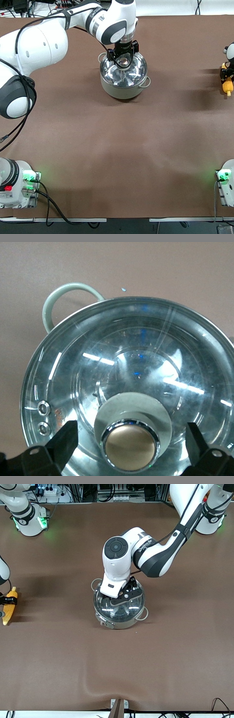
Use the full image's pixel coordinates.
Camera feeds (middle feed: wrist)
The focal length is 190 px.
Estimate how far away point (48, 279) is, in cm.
30.9
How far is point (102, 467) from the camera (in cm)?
20.2
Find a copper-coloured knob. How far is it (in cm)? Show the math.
Position in the image: (131, 446)
Endpoints: (112, 430), (147, 465)
Apparent size = √((147 − 112)² + (465 − 430)²) = 49 px
Actual size ≈ 3.7 cm
Distance from the camera = focal length × actual size ÷ apparent size = 190 × 3.7 ÷ 49 = 14.3 cm
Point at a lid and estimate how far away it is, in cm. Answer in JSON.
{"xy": [132, 359], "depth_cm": 20.5}
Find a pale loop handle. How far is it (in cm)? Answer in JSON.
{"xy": [58, 292], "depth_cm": 19.2}
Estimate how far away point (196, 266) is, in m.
0.301
